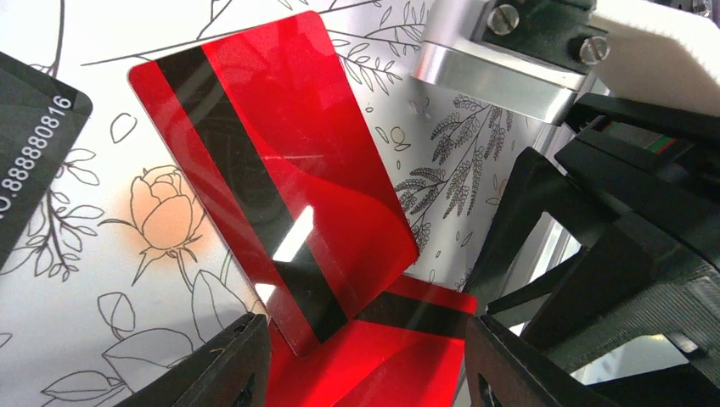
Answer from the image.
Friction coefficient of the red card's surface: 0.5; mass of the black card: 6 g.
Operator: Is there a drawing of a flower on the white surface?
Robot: Yes, a flower is drawn on the white surface.
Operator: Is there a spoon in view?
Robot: No, there isn't.
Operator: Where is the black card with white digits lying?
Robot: The black card is on the white surface with the plant drawings.
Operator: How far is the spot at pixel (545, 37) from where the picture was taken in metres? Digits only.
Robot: 0.079
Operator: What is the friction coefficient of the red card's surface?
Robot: It is 0.5.
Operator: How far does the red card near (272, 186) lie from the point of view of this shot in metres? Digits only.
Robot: 0.098
